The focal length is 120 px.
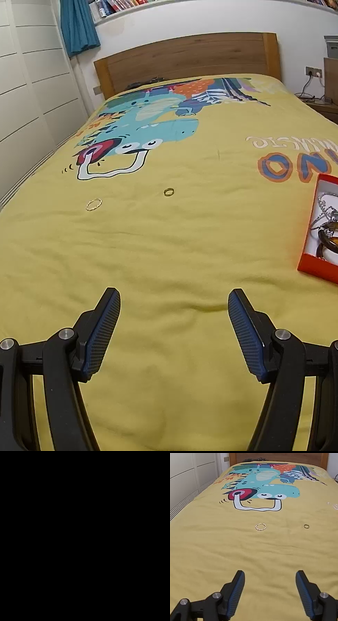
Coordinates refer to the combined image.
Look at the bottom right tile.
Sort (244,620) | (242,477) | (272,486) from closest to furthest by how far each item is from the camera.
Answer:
(244,620)
(272,486)
(242,477)

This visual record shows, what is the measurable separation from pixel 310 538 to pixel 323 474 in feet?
4.146

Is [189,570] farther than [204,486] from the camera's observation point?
No

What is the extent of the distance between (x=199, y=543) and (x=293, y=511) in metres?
0.408

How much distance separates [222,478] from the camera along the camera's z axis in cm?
112.9

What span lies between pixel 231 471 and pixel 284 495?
3.326 ft

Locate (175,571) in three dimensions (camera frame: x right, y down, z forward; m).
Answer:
(-0.276, 0.113, 0.324)

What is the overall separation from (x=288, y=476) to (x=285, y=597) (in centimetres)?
110.9

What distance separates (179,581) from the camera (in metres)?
0.295

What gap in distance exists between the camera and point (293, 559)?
0.311m

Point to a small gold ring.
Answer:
[306, 526]

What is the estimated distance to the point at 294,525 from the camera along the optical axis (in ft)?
1.363

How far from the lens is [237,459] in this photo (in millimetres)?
1557

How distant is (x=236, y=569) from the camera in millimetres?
311

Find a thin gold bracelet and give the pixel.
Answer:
[260, 527]

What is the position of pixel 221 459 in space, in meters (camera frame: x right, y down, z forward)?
(-0.605, -1.329, 1.635)

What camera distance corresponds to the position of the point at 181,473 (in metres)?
0.928

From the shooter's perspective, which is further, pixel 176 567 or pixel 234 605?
pixel 176 567

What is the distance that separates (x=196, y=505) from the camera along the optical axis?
69.2 cm
